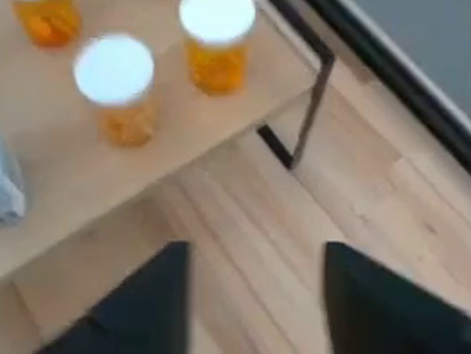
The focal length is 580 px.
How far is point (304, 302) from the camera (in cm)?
48.7
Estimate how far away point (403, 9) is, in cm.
165.2
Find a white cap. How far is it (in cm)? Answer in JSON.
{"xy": [114, 63], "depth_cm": 33.5}
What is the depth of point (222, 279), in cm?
49.5
